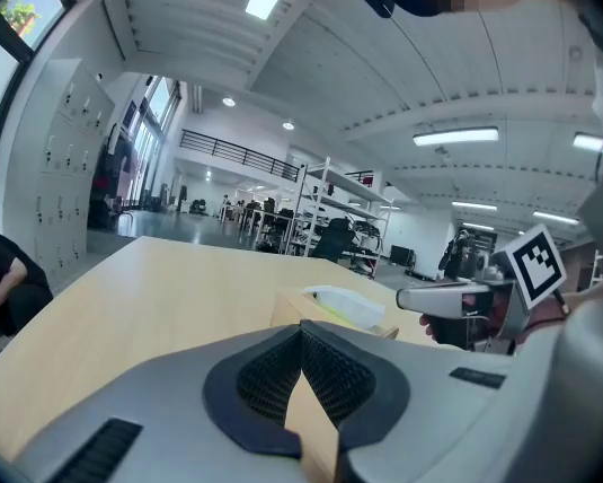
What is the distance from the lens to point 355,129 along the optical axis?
2555mm

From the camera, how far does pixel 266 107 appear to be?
214.6 cm

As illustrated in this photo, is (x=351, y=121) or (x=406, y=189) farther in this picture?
(x=406, y=189)

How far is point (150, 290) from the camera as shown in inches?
10.13

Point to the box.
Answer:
(325, 315)

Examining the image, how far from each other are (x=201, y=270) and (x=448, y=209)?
21.016 feet

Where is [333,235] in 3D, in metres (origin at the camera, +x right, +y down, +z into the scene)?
(0.393, -0.078, 2.096)

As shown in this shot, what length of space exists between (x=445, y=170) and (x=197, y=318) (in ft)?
14.55

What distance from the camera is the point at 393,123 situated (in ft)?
6.54

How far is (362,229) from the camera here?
301.6cm

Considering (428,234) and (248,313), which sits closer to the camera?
(248,313)

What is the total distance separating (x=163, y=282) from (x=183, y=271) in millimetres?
88

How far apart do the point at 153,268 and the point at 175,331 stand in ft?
0.82

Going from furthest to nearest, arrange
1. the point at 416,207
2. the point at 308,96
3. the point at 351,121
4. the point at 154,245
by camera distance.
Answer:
the point at 416,207
the point at 351,121
the point at 308,96
the point at 154,245

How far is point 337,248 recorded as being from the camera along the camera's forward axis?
6.356ft

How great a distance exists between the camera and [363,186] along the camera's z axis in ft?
9.01

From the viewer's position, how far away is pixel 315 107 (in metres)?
2.28

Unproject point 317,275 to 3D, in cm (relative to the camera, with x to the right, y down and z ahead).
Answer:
(6.5, 14.2, 68.9)
